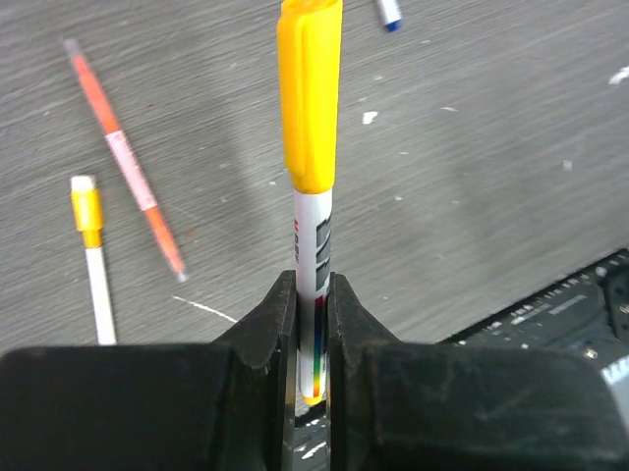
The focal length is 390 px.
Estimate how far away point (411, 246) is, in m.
0.298
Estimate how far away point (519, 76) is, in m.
0.296
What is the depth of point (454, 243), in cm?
30.7
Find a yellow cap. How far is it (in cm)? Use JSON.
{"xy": [309, 25], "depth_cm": 7.0}
